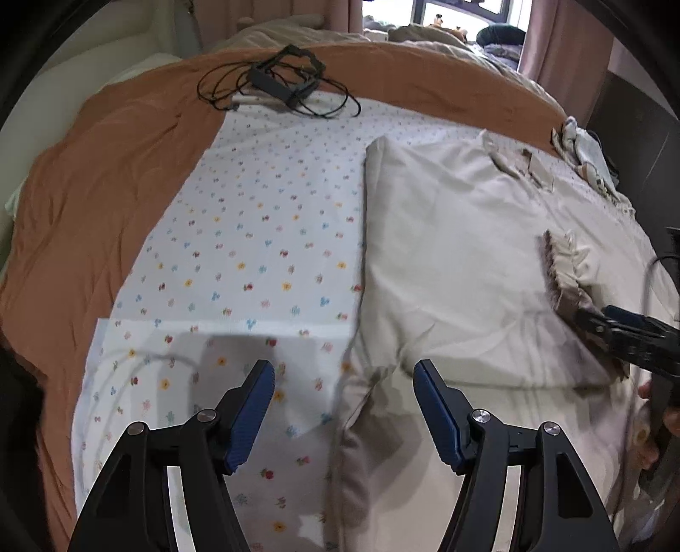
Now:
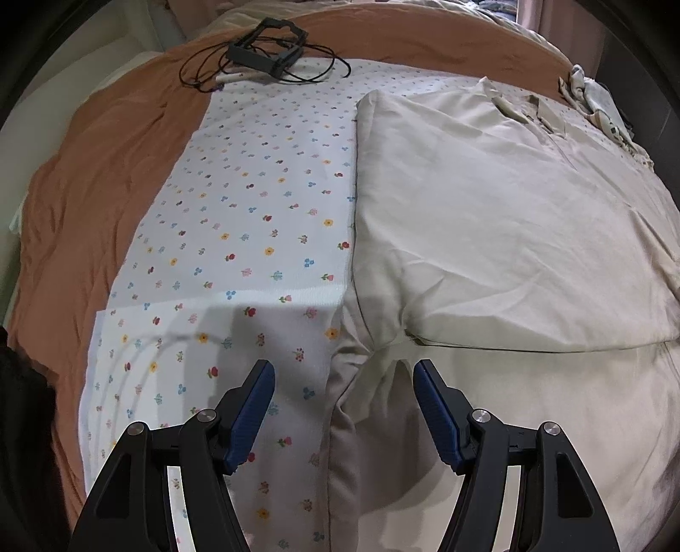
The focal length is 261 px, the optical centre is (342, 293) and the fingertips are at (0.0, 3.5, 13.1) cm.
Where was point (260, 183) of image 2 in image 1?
[275, 216]
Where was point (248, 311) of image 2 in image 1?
[270, 341]
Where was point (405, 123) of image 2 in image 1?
[408, 174]
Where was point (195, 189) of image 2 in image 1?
[208, 211]
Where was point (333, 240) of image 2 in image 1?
[346, 283]
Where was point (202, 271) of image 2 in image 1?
[220, 296]
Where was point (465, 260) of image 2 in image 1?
[453, 309]
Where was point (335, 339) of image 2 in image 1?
[345, 373]
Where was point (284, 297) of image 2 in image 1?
[302, 331]
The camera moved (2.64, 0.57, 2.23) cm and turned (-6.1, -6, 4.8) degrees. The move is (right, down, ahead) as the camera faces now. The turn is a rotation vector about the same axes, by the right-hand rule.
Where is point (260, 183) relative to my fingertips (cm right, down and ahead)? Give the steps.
In image 1: (275, 216)
Lens distortion: too large to triangulate
Depth by eye ≈ 20.7 cm
Right of the camera ≈ -7.2 cm
Down from the camera ≈ -9.7 cm
Offset = (right, down, depth) − fingertips = (-7.2, -9.7, 20.7) − (0.0, 3.5, 13.1) = (-7.2, -13.2, 7.6) cm
Between the fingers? no
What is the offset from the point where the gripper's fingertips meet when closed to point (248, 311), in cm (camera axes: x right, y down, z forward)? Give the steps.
In image 1: (270, 341)
Lens distortion: small
With the camera's turn undone = (270, 341) rotated by (6.1, 6, -4.8) degrees = (302, 316)
Parallax in x = 302 − 248 = 54 px
Pixels from centre = 302 − 342 = -40 px
Depth = (focal length × move right − pixels from centre × move ahead) / parallax = (261 × 2.64 − (-40) × 2.23) / 54 = (689.04 − (-89.2)) / 54 = 778.24 / 54 = 14.4 cm
Right of the camera ≈ -5.4 cm
Down from the camera ≈ 1.0 cm
Offset = (right, down, depth) − fingertips = (-5.4, 1.0, 14.4) − (0.0, 3.5, 13.1) = (-5.4, -2.5, 1.3) cm
Between the fingers? no
